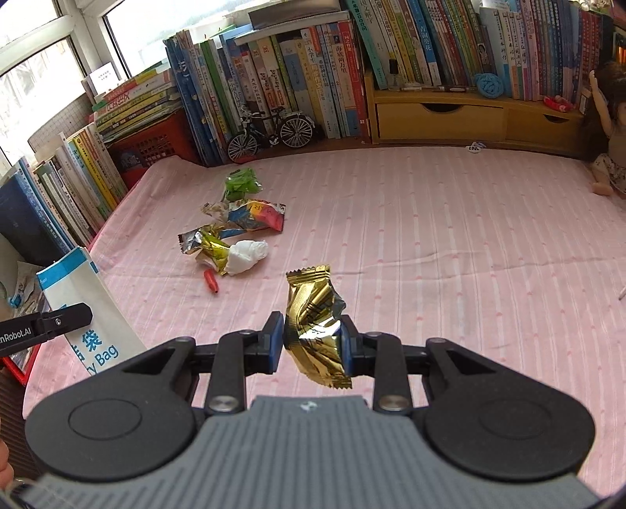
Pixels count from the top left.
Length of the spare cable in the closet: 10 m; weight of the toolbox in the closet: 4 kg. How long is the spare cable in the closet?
The spare cable is 10 m long.
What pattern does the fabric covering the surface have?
It has light and pink stripes.
Looking at this photo, what's the depth of the gold wrapper at <315, 321>? (in centimeters)
13.2 cm
Is it more than 48 cm from the camera to the spot at <551, 313>? Yes or no?
no
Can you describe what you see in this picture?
A dark gripper is in front of a shiny gold packet over a pink striped cloth, with crumpled wrappers, a small model bicycle and rows of books around the far edges.
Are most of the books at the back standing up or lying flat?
Most of them are standing upright.
